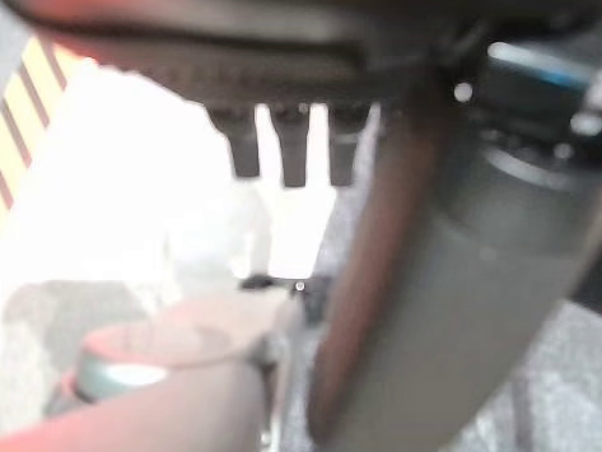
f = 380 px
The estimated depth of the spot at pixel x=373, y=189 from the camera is 7.6 centimetres.
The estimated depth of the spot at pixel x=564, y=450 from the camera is 49.0 centimetres.
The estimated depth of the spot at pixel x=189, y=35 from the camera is 5.3 centimetres.
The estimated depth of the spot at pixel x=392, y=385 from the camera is 11.0 centimetres.
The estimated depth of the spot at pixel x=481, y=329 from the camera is 7.4 centimetres.
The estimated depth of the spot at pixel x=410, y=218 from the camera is 6.4 centimetres.
